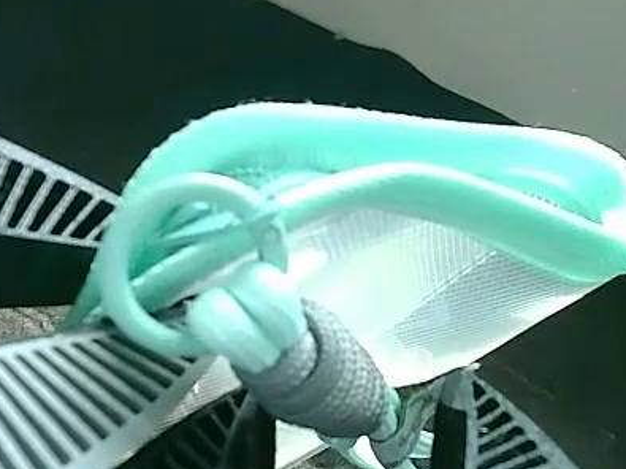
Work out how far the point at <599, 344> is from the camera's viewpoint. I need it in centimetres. about 38 cm
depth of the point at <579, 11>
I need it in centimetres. about 39 cm
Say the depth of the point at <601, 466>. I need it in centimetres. about 33 cm
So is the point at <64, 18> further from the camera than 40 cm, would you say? yes
